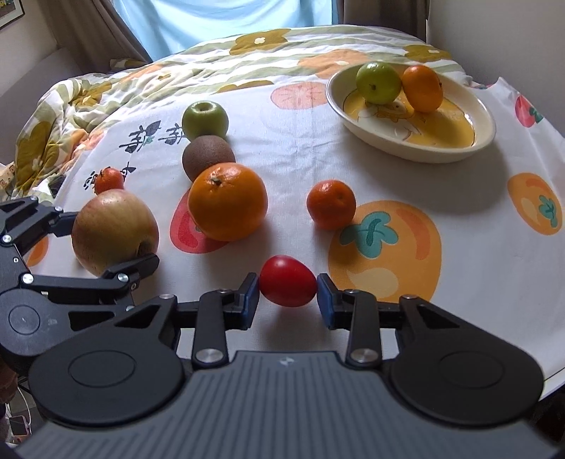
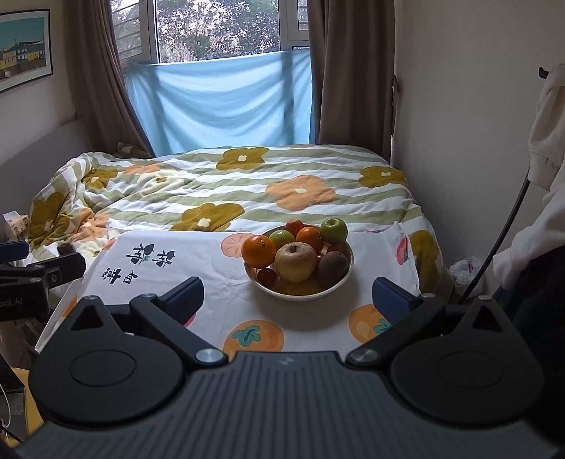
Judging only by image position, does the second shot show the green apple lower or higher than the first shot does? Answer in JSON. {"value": "lower"}
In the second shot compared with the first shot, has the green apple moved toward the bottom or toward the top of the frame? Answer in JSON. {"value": "toward the bottom"}
